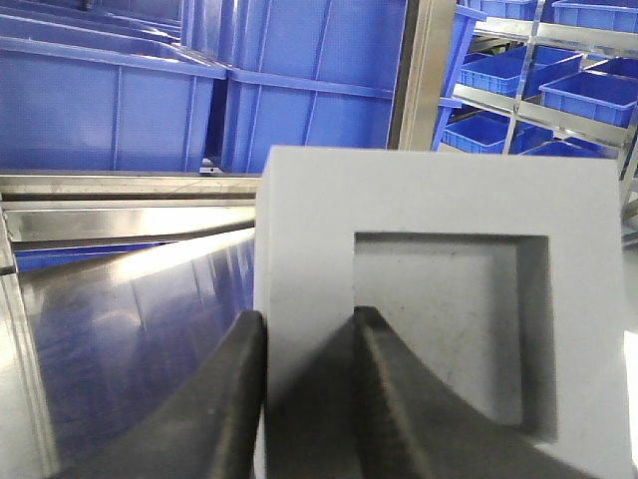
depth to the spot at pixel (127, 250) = 67.1 cm
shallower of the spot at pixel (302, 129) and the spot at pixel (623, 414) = the spot at pixel (623, 414)
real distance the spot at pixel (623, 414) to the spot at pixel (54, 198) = 64.9 cm
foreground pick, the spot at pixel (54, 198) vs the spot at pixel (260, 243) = the spot at pixel (260, 243)
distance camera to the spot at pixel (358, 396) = 9.8 cm
